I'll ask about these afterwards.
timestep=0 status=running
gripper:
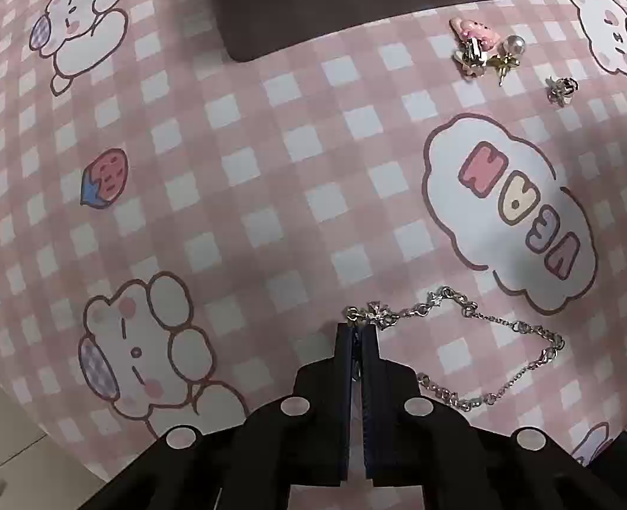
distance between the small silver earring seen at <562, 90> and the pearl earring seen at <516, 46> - 3 centimetres.
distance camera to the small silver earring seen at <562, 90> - 13 centimetres.
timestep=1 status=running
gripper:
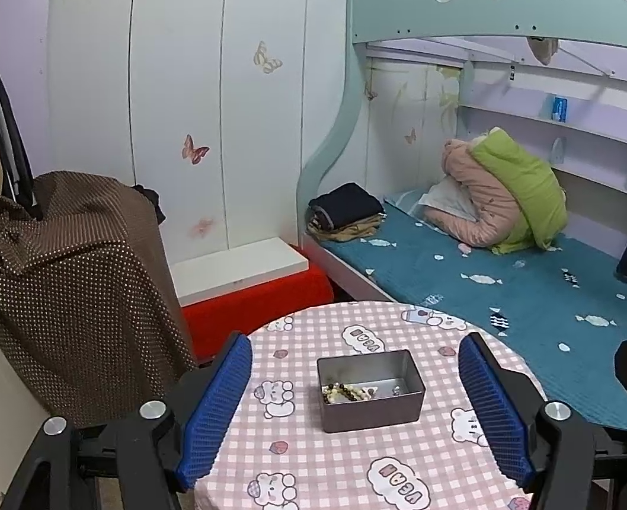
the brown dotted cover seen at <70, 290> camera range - 71 centimetres.
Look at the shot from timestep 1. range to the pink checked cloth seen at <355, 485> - 40 centimetres.
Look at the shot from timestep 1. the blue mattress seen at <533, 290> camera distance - 125 centimetres.
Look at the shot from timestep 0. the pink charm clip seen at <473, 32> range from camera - 12 centimetres.
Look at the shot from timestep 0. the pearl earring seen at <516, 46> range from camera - 12 centimetres.
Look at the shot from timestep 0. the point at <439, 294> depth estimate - 13 centimetres.
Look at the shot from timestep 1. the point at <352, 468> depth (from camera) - 42 centimetres.
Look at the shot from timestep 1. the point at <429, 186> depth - 220 centimetres.
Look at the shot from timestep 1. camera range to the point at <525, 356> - 93 centimetres.
